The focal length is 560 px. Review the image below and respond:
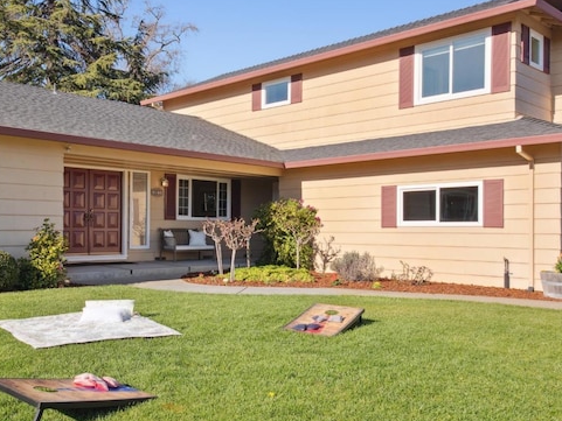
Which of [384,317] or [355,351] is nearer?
[355,351]

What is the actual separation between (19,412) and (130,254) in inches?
388

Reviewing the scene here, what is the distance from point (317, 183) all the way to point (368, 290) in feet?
12.2

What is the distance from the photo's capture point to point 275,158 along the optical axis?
13.5 metres

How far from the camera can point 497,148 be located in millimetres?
10174

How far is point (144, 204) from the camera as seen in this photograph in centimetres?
1360

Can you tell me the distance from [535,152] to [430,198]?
2102mm

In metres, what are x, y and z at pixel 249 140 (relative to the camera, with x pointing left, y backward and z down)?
(0.86, -15.32, -1.91)

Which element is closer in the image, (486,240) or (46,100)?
(486,240)

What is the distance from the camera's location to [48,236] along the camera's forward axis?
9428 mm

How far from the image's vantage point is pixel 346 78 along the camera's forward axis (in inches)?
536

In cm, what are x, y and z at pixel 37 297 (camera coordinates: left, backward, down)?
(348, -794, 126)

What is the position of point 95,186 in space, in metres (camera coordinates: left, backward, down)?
(4.29, -12.83, -0.57)

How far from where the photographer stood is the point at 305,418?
12.3ft

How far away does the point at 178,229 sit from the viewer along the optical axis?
14274mm

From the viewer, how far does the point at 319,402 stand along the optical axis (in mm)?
4029

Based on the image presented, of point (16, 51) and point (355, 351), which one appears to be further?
point (16, 51)

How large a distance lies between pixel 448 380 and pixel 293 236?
805 cm

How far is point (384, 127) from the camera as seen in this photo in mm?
12881

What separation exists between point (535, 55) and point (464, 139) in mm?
2728

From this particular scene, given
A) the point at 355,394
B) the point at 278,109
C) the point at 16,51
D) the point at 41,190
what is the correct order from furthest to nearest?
1. the point at 16,51
2. the point at 278,109
3. the point at 41,190
4. the point at 355,394

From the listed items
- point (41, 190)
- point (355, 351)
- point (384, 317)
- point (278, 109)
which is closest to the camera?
point (355, 351)

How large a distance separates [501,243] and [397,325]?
4.54 metres
